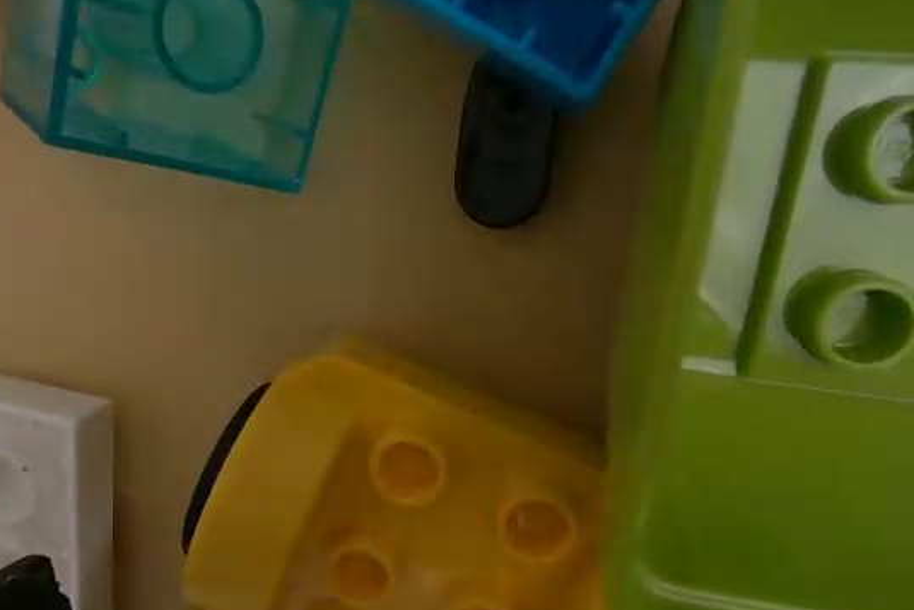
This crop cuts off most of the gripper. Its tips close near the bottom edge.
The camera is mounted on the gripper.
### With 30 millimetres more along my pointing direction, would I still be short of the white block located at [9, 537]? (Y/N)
N.

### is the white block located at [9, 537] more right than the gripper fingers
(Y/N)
N.

